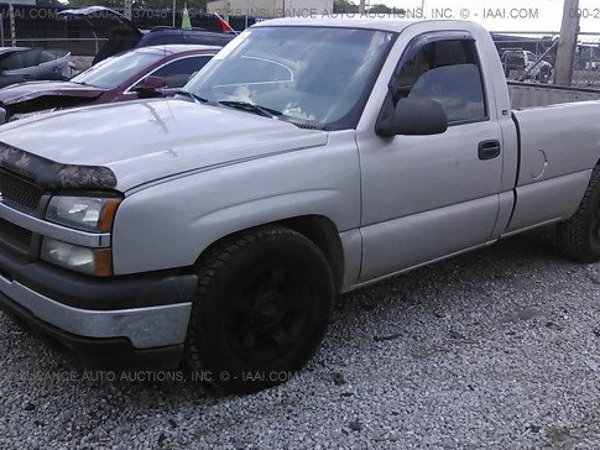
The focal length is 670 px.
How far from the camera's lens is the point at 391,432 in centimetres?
305

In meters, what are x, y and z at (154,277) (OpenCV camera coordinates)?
(-0.61, 0.22, 2.85)

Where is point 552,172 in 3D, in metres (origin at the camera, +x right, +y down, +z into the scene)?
(1.78, -0.37, 4.72)

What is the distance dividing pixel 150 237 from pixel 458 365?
6.17ft

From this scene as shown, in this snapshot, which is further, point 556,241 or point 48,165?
point 556,241

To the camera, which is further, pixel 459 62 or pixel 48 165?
pixel 459 62

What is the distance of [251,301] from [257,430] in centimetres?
59

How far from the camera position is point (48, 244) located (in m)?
2.89

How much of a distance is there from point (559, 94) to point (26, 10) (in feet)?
85.1

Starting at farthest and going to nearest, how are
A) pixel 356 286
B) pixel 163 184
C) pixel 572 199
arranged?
pixel 572 199 > pixel 356 286 > pixel 163 184

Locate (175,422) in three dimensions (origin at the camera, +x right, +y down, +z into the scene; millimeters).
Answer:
(-571, 902, 3091)

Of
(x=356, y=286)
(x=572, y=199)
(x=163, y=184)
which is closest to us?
(x=163, y=184)

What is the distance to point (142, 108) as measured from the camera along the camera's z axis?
3850 millimetres

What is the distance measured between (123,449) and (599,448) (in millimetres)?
2097

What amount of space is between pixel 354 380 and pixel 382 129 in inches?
51.9

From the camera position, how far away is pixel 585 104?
196 inches

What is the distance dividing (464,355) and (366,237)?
3.01 feet

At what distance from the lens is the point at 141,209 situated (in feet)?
8.99

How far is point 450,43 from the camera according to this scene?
13.6 feet

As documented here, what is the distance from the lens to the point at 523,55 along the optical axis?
52.0 ft

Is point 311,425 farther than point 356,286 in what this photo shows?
No

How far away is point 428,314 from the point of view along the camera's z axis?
14.3ft

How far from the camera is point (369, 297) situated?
15.1 feet
